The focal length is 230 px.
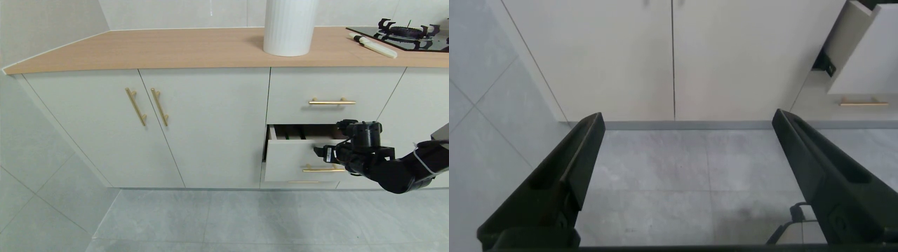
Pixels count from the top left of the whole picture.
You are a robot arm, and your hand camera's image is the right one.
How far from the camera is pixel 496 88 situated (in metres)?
0.586

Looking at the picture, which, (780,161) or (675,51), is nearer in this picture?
(675,51)

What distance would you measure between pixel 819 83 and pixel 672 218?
0.654m

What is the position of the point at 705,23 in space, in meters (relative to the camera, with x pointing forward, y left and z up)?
(0.591, -0.083, 0.270)

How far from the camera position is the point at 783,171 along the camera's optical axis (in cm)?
87.0

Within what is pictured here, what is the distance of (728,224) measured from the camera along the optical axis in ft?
2.479

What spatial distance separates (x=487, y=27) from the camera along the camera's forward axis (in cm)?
55.8

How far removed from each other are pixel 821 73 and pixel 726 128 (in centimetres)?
41.8

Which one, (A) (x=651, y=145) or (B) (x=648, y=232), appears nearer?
(B) (x=648, y=232)

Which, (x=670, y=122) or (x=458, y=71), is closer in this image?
(x=458, y=71)

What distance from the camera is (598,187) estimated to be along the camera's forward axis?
0.836 m

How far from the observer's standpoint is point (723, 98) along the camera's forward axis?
793 millimetres

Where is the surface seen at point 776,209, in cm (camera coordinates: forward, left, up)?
(78.5, -35.3, -28.0)

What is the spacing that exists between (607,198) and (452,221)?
41.0 centimetres

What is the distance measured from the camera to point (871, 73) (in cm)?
59.0

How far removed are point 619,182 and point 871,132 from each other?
42.35 inches

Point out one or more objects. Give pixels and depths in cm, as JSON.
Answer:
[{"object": "floor", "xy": [680, 183], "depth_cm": 84.9}]

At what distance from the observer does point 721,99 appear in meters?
0.796
